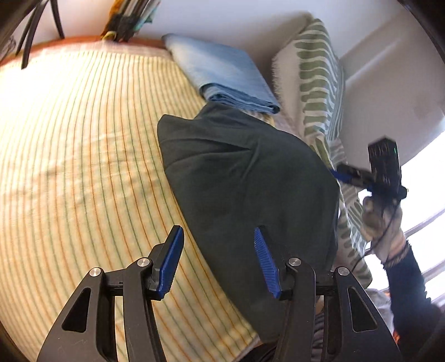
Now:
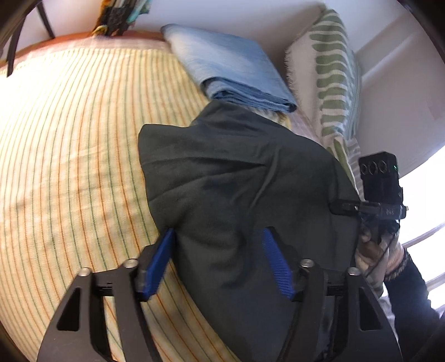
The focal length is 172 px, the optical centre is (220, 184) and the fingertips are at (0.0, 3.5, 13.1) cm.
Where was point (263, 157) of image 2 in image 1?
[249, 144]
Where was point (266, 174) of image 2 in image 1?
[252, 156]
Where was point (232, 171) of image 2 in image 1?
[226, 151]
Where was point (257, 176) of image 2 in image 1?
[246, 156]
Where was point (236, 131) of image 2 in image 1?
[228, 125]
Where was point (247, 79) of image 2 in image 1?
[237, 85]
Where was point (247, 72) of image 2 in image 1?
[237, 79]
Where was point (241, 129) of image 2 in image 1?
[232, 123]
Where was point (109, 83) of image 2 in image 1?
[125, 83]
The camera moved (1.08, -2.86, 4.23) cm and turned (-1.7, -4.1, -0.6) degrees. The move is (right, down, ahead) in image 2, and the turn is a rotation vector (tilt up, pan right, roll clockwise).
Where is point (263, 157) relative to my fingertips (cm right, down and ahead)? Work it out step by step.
Same point in image 1: (249, 144)
Lens distortion: small
Corrected for the turn = (249, 144) rotated by (1.7, 4.1, 0.6) degrees = (263, 138)
Parallax in y = 138 - 157 = -19 px
Pixels from centre = 138 - 184 = -46 px
Depth = (focal length × move down - pixels from centre × move ahead) / parallax = (172 × (-2.86) - (-46) × 4.23) / (-19) = (-491.92 - (-194.58)) / (-19) = -297.34 / (-19) = 15.6 cm
Right of the camera = (x - centre x) × depth / focal length = (263 - 220) × 15.6 / 172 = 3.9 cm
Down from the camera = (y - centre y) × depth / focal length = (157 - 184) × 15.6 / 172 = -2.4 cm
Offset = (right, down, depth) - fingertips = (3.9, -2.4, 15.6) - (0.0, 3.5, 13.1) = (3.9, -5.9, 2.5) cm
Between the fingers? no
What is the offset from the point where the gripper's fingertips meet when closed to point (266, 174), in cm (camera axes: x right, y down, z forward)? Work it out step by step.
Same point in image 1: (252, 156)
Lens distortion: small
Corrected for the turn = (252, 156) rotated by (1.7, 4.1, 0.6) degrees = (265, 151)
Parallax in y = 151 - 174 = -23 px
Pixels from centre = 151 - 184 = -33 px
Depth = (focal length × move down - pixels from centre × move ahead) / parallax = (172 × (-2.86) - (-33) × 4.23) / (-23) = (-491.92 - (-139.59)) / (-23) = -352.33 / (-23) = 15.3 cm
Right of the camera = (x - centre x) × depth / focal length = (266 - 220) × 15.3 / 172 = 4.1 cm
Down from the camera = (y - centre y) × depth / focal length = (174 - 184) × 15.3 / 172 = -0.9 cm
Offset = (right, down, depth) - fingertips = (4.1, -0.9, 15.3) - (0.0, 3.5, 13.1) = (4.1, -4.4, 2.2) cm
Between the fingers? no
